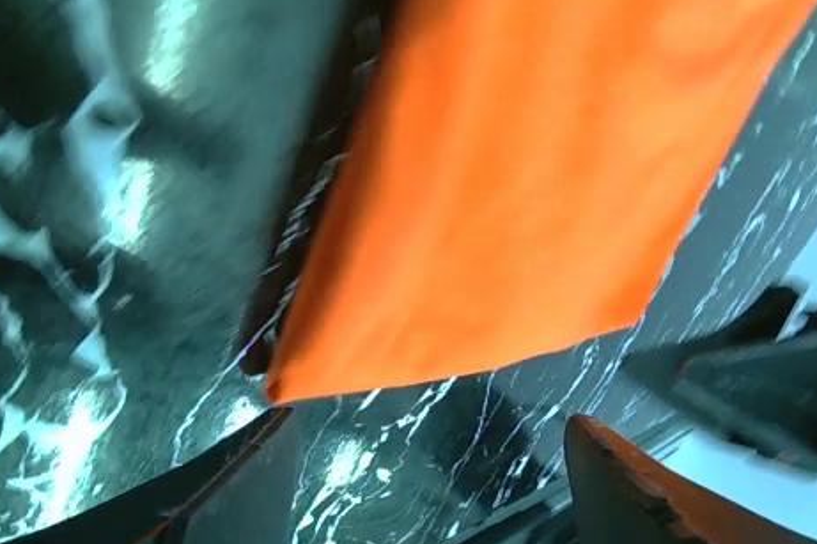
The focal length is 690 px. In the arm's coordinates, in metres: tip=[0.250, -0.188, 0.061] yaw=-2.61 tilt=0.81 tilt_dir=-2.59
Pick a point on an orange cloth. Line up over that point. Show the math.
Orange cloth: at (576, 64)
Spot straight below the gripper: (310, 328)
Offset right in the picture ≈ 0.087 m
Offset up in the picture ≈ 0.038 m
Picture right, in the arm's axes = (cos(yaw), sin(yaw)) = (cos(-2.61), sin(-2.61)) = (-0.862, -0.507)
Picture up, in the arm's axes = (-sin(yaw), cos(yaw)) = (0.507, -0.862)
Move = offset right × picture right + offset up × picture up = 0.087 × (-0.862, -0.507) + 0.038 × (0.507, -0.862) = (-0.056, -0.077) m
Target = tip + move = (0.250, -0.188) + (-0.056, -0.077) = (0.194, -0.265) m
Distance to move = √((-0.056)² + (-0.077)²) = 0.095 m
Already lined up (within 0.02 m)? 0.095 ≥ 0.02, so no
